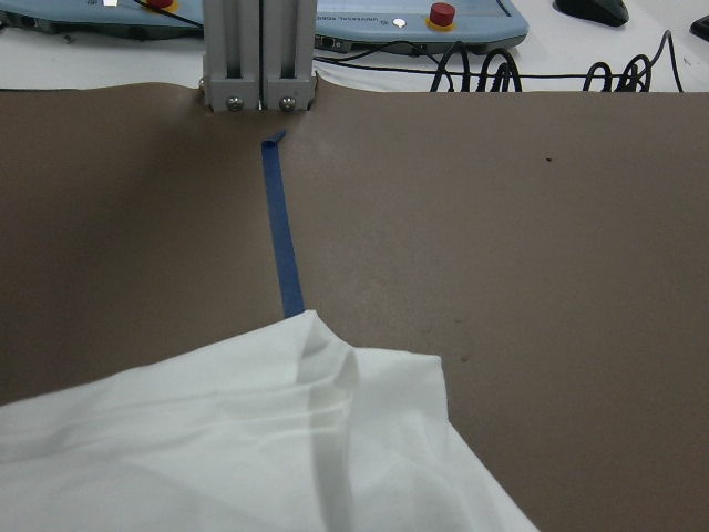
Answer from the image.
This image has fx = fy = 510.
The point at [113, 17] further away than the point at [64, 357]? Return a boolean.
True

Of the point at [404, 96] and the point at [110, 29], which lies nearer to the camera?
point at [404, 96]

How far off is the point at [314, 193] from whoever took this picture? In metres, please. Just the number.
0.294

Which is farther from the spot the photo was taken from, the point at [320, 276] or the point at [396, 182]?
point at [396, 182]

Give the 3D distance separating the point at [404, 96] and the point at [396, 182]. In metres, please. Just the number.
0.093

Estimate the true distance between the point at [64, 357] and the point at [314, 193]. In metres, please. Just the number.
0.150

